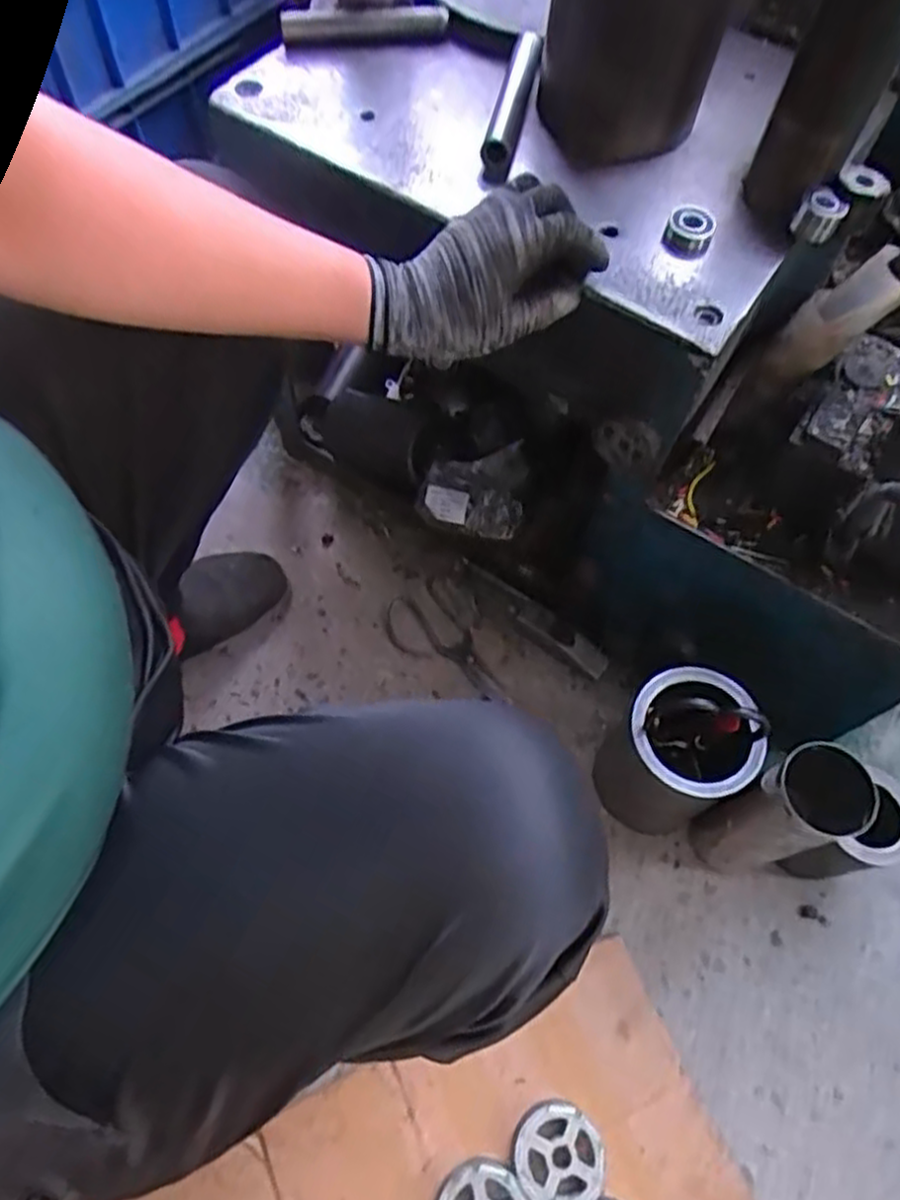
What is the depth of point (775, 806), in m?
0.675
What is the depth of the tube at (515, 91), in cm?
60.8
